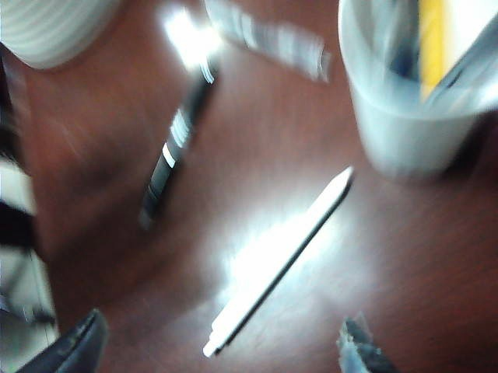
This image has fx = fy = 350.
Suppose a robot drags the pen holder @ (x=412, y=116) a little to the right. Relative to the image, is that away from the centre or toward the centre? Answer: away from the centre
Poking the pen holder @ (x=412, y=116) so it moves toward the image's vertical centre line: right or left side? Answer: right
